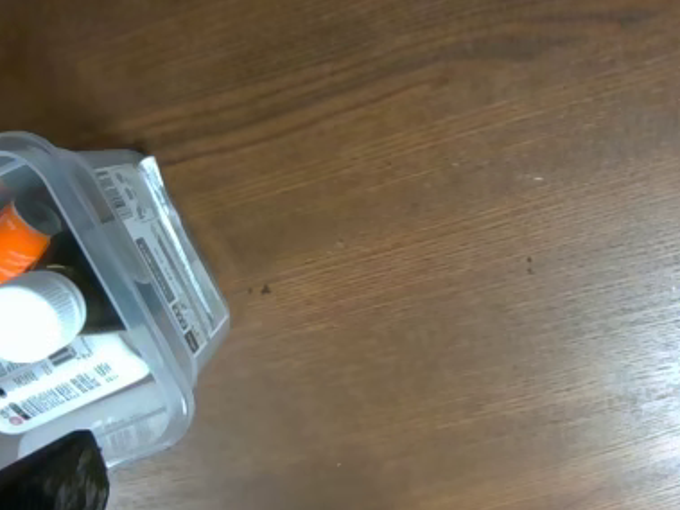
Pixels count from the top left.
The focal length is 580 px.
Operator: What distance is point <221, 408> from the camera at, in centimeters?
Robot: About 34.4 centimeters from the camera.
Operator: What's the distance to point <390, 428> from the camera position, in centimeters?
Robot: It's about 33.3 centimeters away.
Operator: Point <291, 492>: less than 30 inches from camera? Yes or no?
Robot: yes
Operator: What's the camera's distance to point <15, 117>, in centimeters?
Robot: It's 31.6 centimeters away.
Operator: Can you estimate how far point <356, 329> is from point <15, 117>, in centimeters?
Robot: ~21.1 centimeters
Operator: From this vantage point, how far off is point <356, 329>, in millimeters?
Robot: Maybe 321 millimeters.
